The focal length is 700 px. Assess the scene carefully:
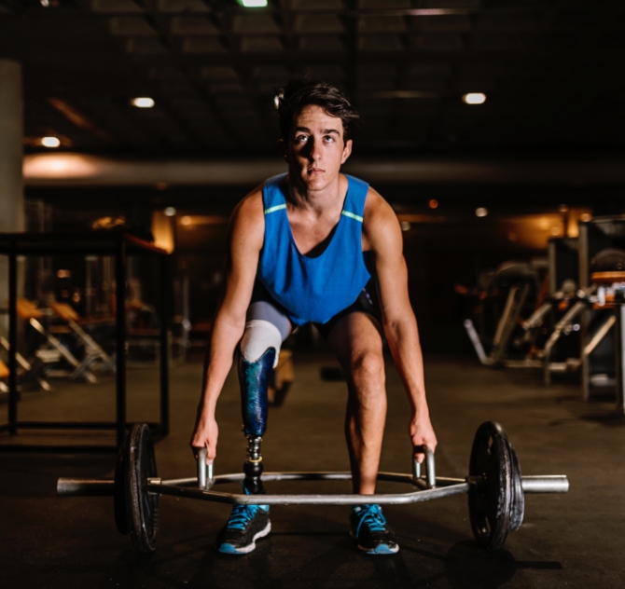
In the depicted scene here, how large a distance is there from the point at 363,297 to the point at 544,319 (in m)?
6.02

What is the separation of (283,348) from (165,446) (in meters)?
6.51

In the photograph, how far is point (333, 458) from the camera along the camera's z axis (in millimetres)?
2828

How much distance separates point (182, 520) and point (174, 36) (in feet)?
14.4

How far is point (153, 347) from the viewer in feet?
28.9

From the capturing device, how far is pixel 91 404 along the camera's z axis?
15.3 ft

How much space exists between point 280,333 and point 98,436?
2.02 m

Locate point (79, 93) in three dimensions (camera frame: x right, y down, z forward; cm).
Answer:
(-221, -191, 667)

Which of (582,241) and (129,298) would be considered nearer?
(582,241)

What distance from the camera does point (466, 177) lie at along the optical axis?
8.44 m

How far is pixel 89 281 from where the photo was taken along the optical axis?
7.70 meters

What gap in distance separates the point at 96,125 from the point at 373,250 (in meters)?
7.05

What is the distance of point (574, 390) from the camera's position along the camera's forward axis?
516cm

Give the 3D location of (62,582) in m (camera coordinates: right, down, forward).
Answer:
(-0.55, 0.63, 1.53)

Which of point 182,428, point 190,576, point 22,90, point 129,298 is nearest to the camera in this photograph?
point 190,576

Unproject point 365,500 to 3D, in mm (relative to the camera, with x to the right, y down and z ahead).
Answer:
(114, 447, 1520)

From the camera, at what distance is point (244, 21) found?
17.5ft

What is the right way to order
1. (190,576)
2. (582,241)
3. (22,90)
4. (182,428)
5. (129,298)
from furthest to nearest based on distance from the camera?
(129,298), (22,90), (582,241), (182,428), (190,576)

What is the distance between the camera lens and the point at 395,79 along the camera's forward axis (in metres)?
6.63

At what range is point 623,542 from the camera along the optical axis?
5.78 ft

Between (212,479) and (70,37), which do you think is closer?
(212,479)

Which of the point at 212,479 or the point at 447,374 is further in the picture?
the point at 447,374

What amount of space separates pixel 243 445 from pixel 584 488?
4.88ft
